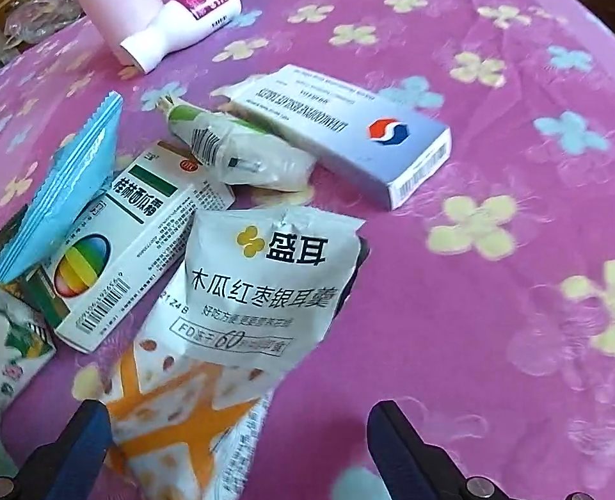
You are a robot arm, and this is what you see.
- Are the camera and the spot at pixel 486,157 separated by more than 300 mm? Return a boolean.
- False
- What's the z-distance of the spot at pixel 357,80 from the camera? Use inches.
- Estimated at 8.9 in.
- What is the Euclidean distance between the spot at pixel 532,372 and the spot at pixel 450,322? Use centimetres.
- Approximately 3.6 cm.
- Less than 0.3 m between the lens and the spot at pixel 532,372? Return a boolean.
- True
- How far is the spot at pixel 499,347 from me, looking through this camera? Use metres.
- About 0.127 m from the camera.
